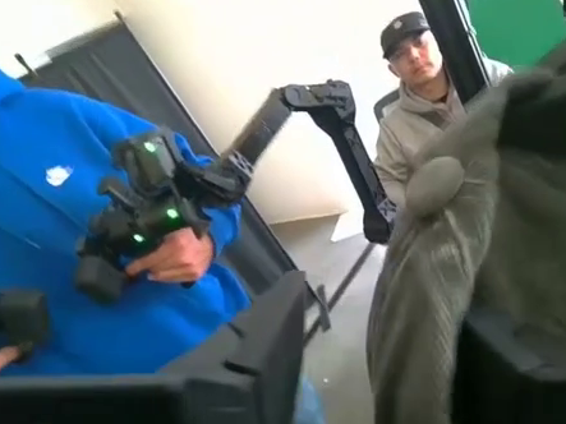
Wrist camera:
Is pixel (91,83) in front of pixel (277,58), as seen from the camera? yes
Need depth of pixel (516,82) from the camera. Give it in m. Tell me briefly. 0.13m from the camera.
Can you tell how far pixel (555,77) is from the camera? Give it in m. Tell me briefly. I'd say 0.12m.
Tell me the distance from the viewpoint to pixel (331,176). Give it in m. Tell me briefly. Close to 3.20m.
